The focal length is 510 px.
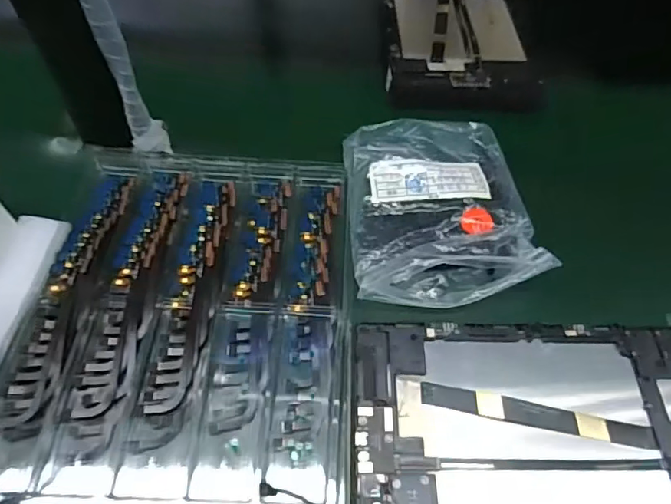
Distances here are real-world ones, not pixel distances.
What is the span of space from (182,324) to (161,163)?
167 millimetres

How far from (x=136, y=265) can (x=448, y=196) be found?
24.1cm

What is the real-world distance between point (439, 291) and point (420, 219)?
0.06 m

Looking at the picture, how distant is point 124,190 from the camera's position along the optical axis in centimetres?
41.5

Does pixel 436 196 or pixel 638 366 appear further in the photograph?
pixel 436 196

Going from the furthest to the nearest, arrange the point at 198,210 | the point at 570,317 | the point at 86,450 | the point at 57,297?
1. the point at 570,317
2. the point at 198,210
3. the point at 57,297
4. the point at 86,450

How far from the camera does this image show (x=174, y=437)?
318mm

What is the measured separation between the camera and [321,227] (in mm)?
409

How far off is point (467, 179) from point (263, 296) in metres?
0.19

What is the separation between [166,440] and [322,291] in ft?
0.45

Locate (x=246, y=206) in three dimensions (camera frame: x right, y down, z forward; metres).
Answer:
(-0.071, -0.037, 0.414)

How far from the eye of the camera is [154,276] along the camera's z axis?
0.37m

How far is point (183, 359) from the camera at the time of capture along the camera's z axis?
1.113 ft

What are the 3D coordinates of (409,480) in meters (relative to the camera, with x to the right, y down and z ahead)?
(0.041, 0.126, 0.285)

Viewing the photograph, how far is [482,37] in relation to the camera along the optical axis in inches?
20.26

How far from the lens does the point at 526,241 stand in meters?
0.39

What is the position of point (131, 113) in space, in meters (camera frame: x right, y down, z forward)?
(-0.160, -0.110, 0.408)

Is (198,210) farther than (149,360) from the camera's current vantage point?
Yes

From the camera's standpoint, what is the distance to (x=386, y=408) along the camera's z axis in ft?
1.00

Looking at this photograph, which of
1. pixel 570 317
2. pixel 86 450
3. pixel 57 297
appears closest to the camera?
pixel 86 450

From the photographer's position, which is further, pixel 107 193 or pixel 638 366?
pixel 107 193

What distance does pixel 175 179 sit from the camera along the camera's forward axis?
422 mm

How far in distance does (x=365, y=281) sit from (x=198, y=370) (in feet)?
0.42
